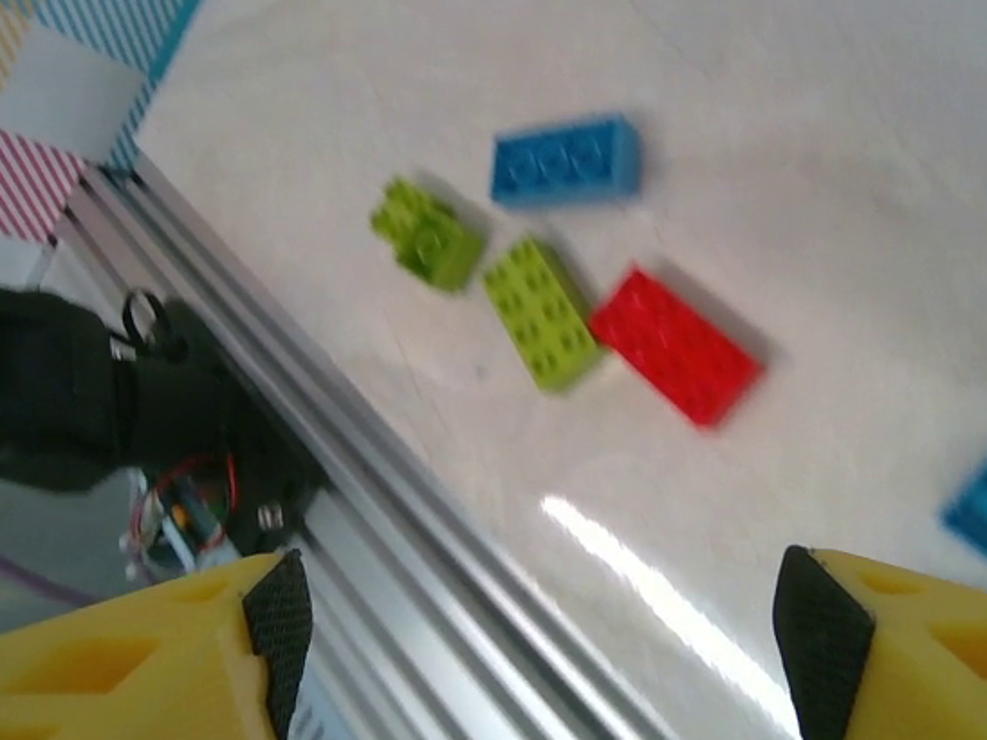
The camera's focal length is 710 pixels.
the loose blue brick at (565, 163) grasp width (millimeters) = 34
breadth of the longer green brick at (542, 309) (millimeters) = 34
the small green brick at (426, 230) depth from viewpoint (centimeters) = 34
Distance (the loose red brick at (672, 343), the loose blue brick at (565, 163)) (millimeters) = 93
